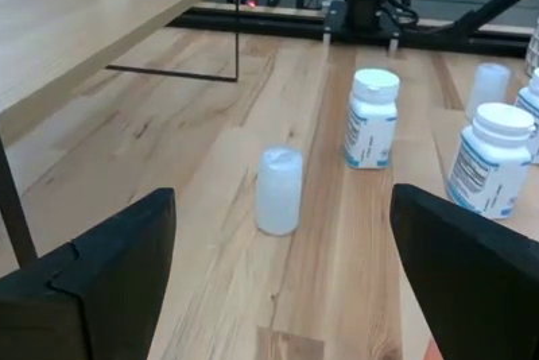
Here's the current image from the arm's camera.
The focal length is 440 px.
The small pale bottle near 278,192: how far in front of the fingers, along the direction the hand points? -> 0.181 meters
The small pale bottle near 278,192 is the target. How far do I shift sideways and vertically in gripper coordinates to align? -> right 0.015 meters, down 0.092 meters
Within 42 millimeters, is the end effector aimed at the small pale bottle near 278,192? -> no
